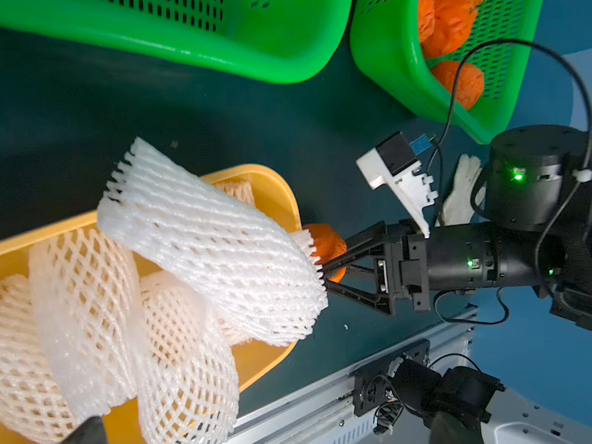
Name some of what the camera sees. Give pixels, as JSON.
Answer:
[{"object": "topmost foam net", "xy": [210, 259]}]

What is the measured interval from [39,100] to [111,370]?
0.164 meters

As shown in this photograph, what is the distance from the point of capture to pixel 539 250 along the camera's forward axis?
27.2 cm

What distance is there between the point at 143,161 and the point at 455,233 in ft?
0.842

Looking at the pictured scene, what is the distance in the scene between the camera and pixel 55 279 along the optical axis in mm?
171

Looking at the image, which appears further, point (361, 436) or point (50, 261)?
point (361, 436)

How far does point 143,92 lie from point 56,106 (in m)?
0.059

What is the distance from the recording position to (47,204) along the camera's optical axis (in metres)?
0.213

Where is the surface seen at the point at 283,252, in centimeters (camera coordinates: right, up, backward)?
(-0.8, -1.7, -19.3)

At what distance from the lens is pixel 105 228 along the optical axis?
14.2cm

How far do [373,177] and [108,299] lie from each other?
228mm

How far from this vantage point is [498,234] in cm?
29.0

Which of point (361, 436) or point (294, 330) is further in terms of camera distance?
point (361, 436)

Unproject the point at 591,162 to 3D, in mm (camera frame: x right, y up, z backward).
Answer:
(194, 37, -240)

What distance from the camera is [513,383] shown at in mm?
710

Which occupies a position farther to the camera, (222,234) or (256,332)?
(256,332)

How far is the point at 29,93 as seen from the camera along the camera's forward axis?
198 mm

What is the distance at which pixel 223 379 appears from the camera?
8.21 inches
